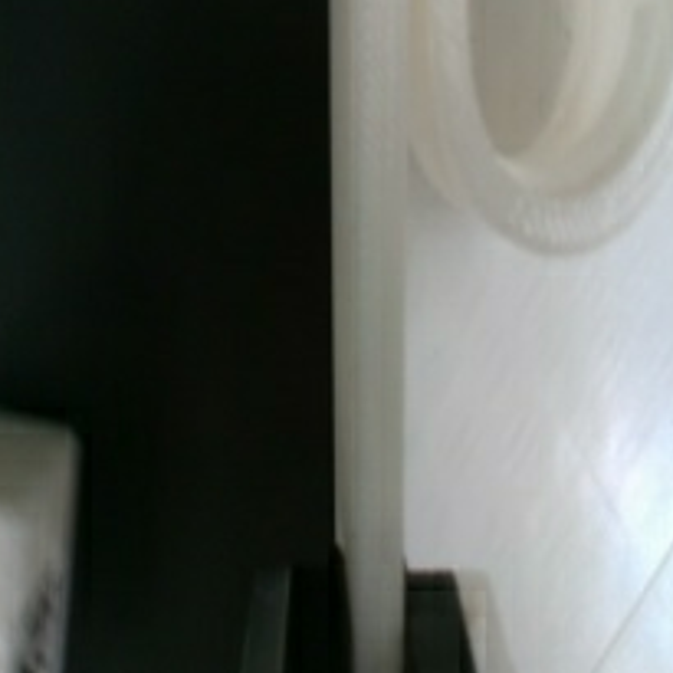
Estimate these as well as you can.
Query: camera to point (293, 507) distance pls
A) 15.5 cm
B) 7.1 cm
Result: A) 15.5 cm
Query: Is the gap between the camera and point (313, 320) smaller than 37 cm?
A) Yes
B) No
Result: A) Yes
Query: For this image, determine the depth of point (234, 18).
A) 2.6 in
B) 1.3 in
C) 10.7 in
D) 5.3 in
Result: D) 5.3 in
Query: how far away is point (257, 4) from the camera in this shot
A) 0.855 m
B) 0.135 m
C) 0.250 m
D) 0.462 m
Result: B) 0.135 m
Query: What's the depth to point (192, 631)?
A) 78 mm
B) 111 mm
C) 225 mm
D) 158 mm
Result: D) 158 mm
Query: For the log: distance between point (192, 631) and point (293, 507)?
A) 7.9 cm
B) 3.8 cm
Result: B) 3.8 cm
